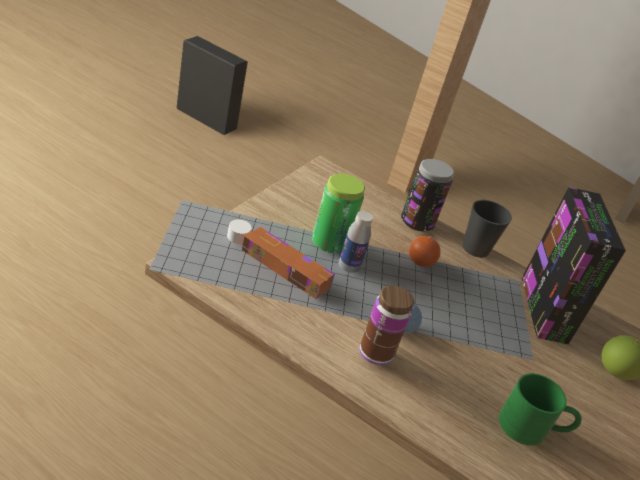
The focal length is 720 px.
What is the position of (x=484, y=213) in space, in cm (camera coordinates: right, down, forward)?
(34.3, -5.5, 150.2)

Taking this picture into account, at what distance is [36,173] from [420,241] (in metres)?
1.557

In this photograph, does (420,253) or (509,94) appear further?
(509,94)

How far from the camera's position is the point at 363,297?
131.6 cm

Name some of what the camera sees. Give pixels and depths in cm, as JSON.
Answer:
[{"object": "box", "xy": [571, 265], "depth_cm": 124.9}]

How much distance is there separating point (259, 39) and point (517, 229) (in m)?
1.705

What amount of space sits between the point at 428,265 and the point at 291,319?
32.5cm

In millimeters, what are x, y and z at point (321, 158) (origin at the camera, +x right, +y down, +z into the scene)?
(3, -188, 1666)

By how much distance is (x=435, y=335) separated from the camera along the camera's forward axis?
1.277 meters

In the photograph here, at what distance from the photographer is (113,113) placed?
9.276ft

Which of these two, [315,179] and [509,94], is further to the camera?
[509,94]

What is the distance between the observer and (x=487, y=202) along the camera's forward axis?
148.9 centimetres

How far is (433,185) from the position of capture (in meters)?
1.444

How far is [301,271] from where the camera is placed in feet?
4.200

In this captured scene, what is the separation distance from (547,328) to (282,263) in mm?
497

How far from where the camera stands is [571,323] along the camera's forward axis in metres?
1.304

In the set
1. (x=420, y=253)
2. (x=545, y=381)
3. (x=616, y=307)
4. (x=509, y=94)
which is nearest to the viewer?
(x=545, y=381)

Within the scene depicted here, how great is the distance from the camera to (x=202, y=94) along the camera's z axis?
2.841 meters
